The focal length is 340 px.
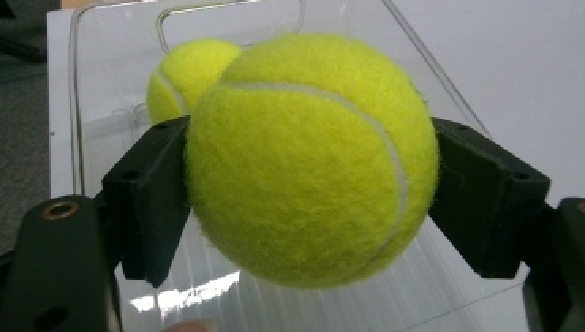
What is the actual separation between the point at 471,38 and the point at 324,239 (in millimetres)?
285

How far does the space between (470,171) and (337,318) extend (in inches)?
4.40

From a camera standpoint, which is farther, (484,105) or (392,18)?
(484,105)

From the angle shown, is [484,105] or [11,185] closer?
[484,105]

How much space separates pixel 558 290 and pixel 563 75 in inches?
11.09

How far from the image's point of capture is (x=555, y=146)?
23.9 centimetres

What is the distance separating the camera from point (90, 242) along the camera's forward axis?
63mm

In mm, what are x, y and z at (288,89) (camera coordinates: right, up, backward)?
(-1, 18, -79)

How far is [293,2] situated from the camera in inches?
8.26

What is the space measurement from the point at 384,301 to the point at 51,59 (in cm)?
28.1

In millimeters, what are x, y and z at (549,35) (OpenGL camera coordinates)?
(223, 113, -303)

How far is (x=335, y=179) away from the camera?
0.255 feet

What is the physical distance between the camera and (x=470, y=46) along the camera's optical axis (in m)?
0.29

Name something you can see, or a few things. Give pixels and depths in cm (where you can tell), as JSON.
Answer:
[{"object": "held ball", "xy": [187, 71], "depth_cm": 16.1}, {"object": "clear plastic tray", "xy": [106, 76]}, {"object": "yellow tennis ball", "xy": [312, 160], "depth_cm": 7.7}]

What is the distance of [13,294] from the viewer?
52 millimetres

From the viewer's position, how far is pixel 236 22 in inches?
10.53

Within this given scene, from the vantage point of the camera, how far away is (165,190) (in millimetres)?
84

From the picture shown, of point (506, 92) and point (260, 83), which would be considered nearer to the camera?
point (260, 83)
